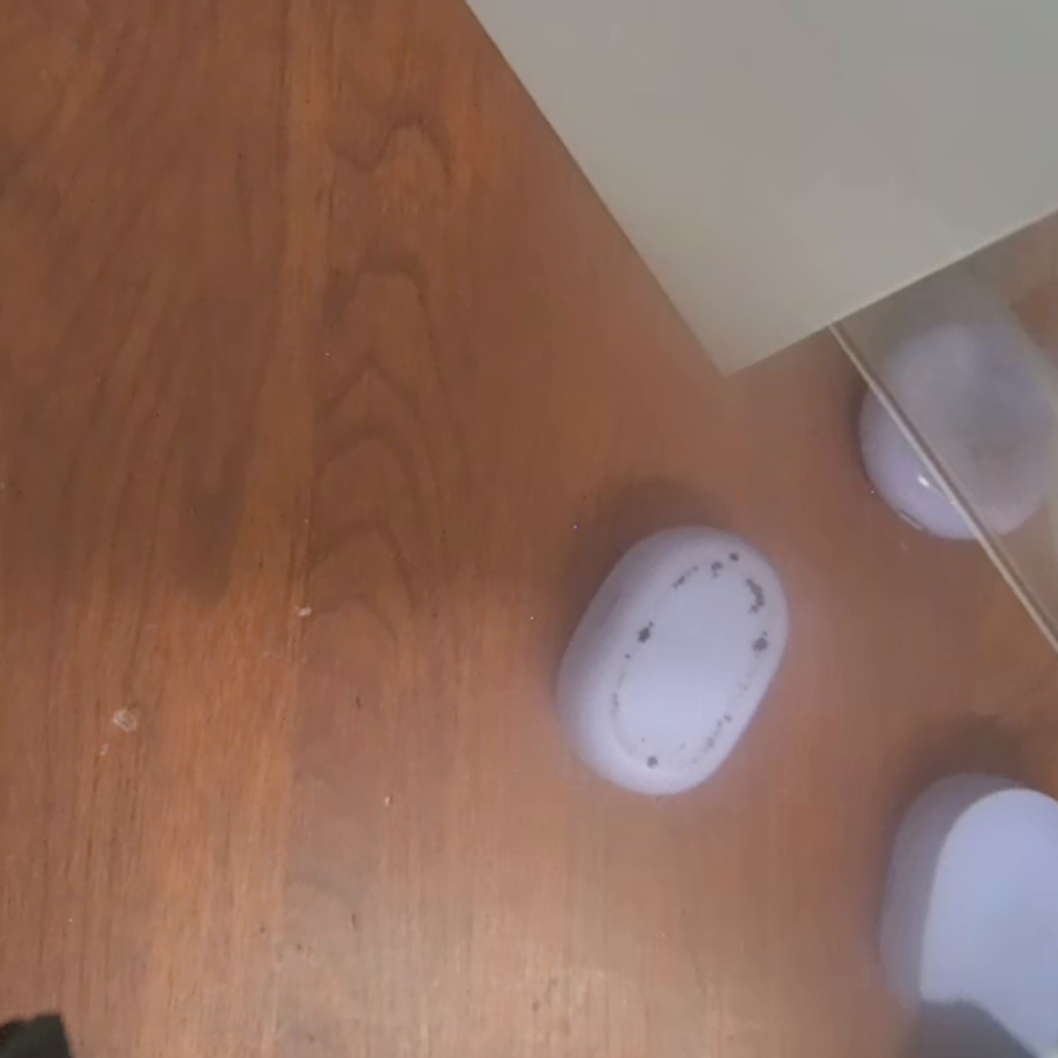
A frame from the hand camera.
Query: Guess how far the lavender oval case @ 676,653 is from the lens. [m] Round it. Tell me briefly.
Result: The distance from the camera to the lavender oval case @ 676,653 is 0.21 m.
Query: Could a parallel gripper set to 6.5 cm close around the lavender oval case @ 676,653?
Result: Yes
